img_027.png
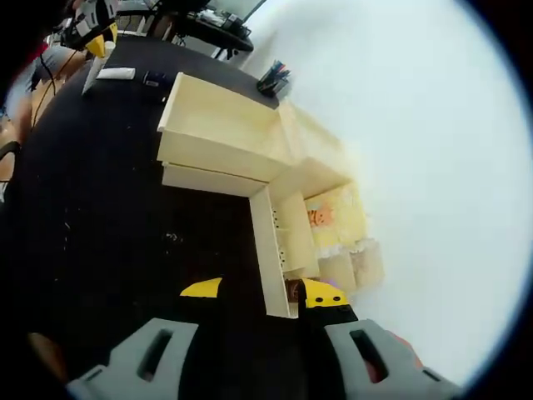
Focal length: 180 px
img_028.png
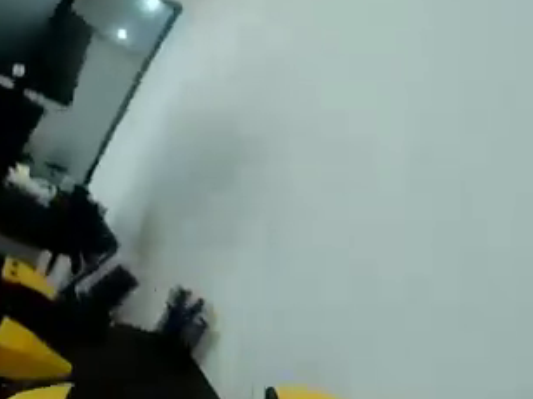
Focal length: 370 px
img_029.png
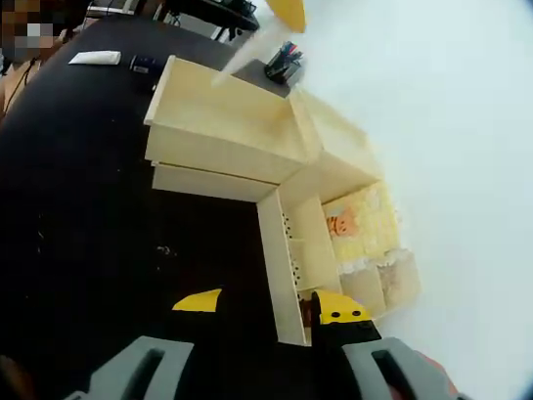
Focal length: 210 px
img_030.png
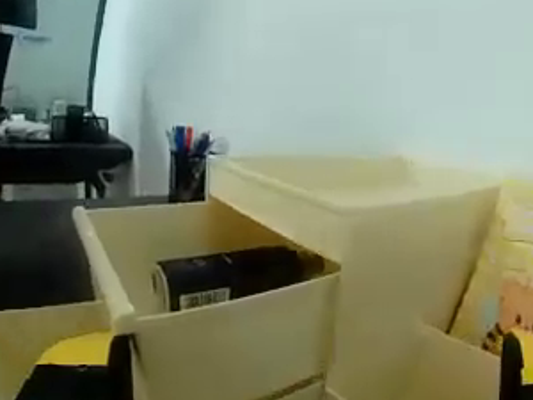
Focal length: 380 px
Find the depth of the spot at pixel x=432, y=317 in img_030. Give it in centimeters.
21.0 cm
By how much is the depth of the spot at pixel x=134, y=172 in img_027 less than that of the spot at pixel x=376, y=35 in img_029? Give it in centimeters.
15.9 cm
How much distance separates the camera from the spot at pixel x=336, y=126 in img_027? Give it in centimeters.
43.0 cm
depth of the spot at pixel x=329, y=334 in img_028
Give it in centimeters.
50.4 cm
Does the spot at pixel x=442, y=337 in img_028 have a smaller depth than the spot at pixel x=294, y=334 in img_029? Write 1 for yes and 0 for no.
0
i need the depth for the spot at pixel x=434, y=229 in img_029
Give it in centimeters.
26.3 cm
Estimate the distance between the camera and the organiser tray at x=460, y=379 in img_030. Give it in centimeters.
17.3 cm
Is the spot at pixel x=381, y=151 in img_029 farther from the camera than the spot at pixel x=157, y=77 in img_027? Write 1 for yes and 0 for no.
1
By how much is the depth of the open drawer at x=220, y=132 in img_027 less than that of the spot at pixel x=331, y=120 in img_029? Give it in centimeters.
5.2 cm
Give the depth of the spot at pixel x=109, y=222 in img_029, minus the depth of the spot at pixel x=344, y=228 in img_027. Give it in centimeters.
-10.5 cm
